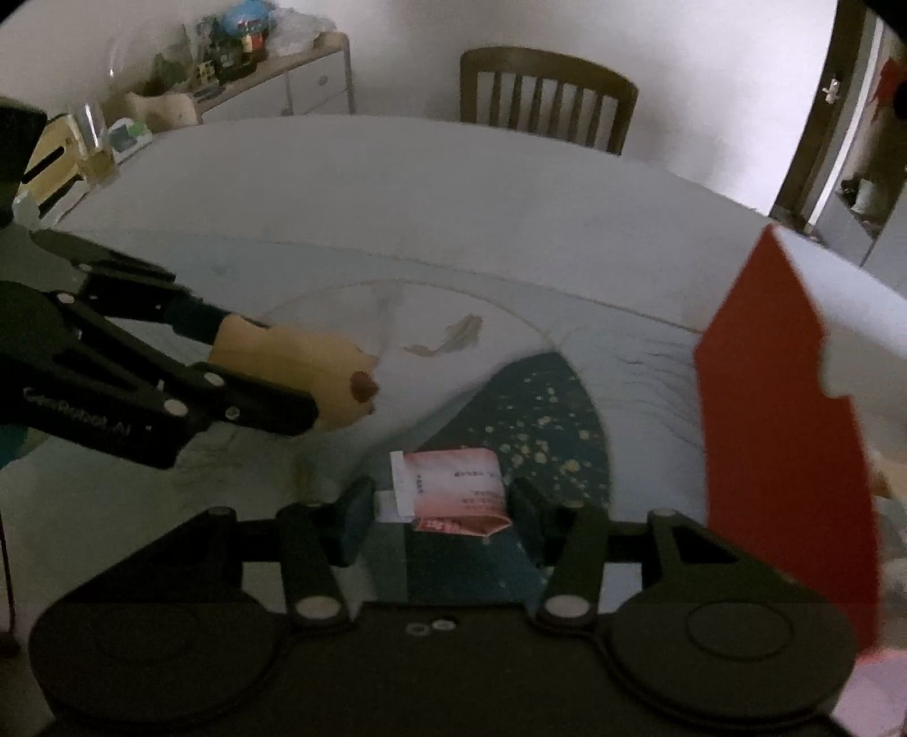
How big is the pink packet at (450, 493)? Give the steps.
True span ≈ 3.3 cm
Endpoints: (395, 496), (504, 491)
Span in the image = sqrt((504 - 395)^2 + (496 - 491)^2) = 109 px
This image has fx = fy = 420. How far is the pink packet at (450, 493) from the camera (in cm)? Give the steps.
Distance from the camera = focal length * true span / span in the image = 420 * 3.3 / 109 = 12.7 cm
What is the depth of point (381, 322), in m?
0.237
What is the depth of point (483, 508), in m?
0.124
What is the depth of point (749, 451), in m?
0.154
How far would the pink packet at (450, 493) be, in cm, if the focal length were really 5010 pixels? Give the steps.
Distance from the camera = focal length * true span / span in the image = 5010 * 3.3 / 109 = 151.7 cm
